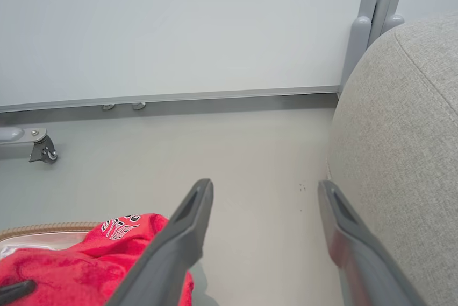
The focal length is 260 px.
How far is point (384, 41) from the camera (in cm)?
30.6
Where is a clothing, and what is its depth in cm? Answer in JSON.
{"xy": [118, 237], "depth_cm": 31.2}
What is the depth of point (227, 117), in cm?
74.9
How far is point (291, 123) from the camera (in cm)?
71.5
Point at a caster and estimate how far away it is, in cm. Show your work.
Location: (44, 153)
Edge pixels: (43, 161), (45, 135)
Apparent span = √((45 − 43)² + (161 − 135)²) = 26 px
Real span ≈ 6.5 cm
Distance from the camera = focal length × real span / apparent span = 260 × 6.5 / 26 = 65.0 cm
